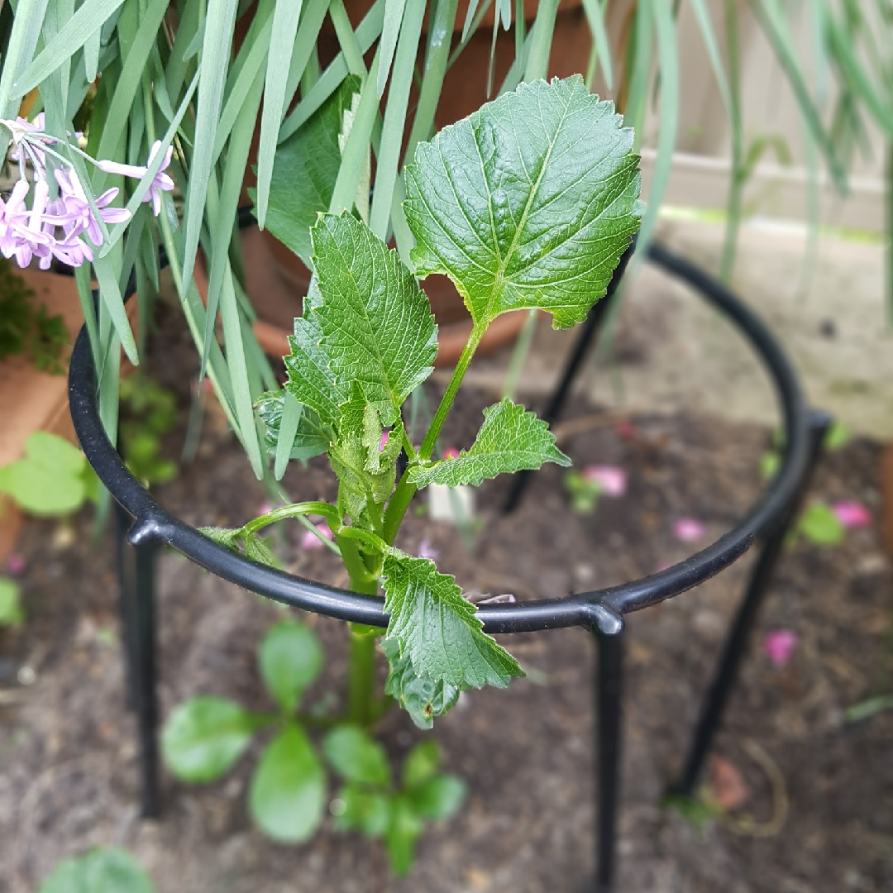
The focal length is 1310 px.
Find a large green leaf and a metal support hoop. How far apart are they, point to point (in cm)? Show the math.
Large green leaf: at (527, 202), depth ≈ 45.9 cm
Metal support hoop: at (498, 614), depth ≈ 45.0 cm
Difference across the image ≈ 14.4 cm
Depth difference = 45.9 − 45.0 = 0.9 cm
Straight-line distance = √(difference across the image² + depth difference²) = √(14.4² + 0.9²) = 14.4 cm
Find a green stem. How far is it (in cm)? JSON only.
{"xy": [430, 439], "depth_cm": 48.6}
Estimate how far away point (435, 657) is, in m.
0.443
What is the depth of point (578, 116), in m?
0.453
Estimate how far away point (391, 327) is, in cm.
46.5
